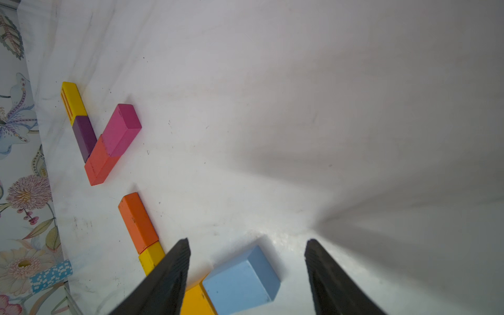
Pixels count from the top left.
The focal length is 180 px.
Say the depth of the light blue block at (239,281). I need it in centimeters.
12.2 cm.

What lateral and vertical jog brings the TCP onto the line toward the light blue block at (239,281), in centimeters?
Left: 0.5 cm, down: 4.2 cm.

